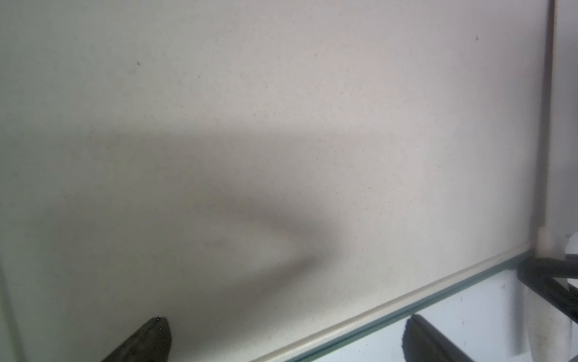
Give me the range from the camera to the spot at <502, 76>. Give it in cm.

17.3 centimetres.

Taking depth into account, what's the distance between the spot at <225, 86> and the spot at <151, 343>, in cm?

9.4 centimetres.

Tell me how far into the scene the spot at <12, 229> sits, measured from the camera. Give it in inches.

3.2 inches.

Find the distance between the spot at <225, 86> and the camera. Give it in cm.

10.5 centimetres.

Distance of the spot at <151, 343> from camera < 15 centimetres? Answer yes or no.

Yes.

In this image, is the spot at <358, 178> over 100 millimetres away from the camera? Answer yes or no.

Yes.

